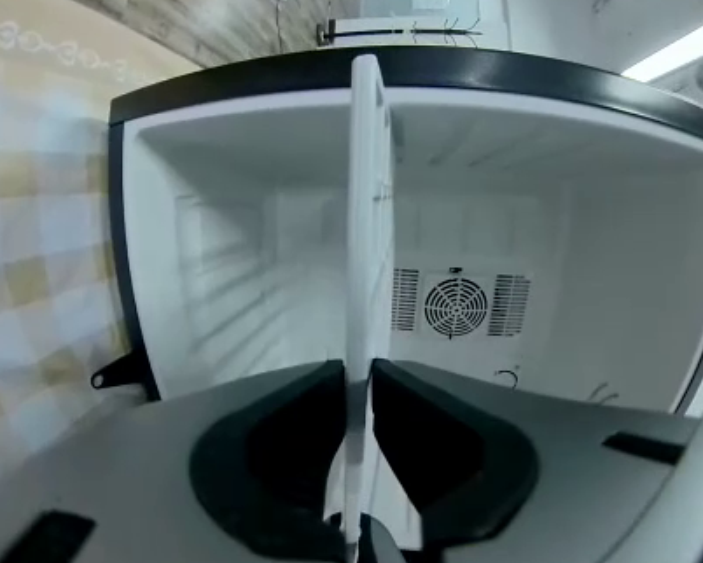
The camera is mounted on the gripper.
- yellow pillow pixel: Not found
- camera depth of the point at <464, 245>: 263 millimeters
- estimated depth of the shelf: 95 millimeters
- measured depth of the point at <446, 203>: 252 millimeters
